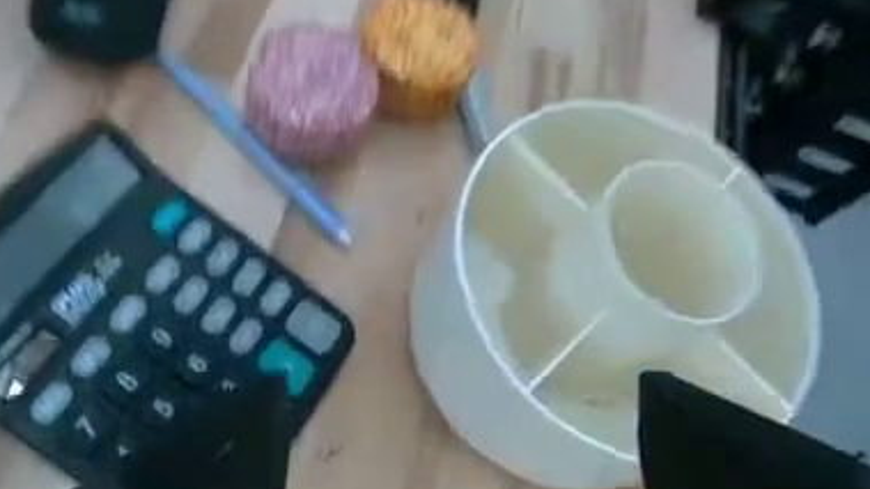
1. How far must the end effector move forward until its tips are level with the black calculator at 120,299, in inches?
Something like 7.0 inches.
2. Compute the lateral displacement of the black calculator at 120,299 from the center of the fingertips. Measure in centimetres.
It's 12.2 centimetres left.
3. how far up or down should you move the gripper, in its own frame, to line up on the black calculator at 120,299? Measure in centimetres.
Go 5.1 centimetres down.
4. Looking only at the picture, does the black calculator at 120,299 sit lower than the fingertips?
No.
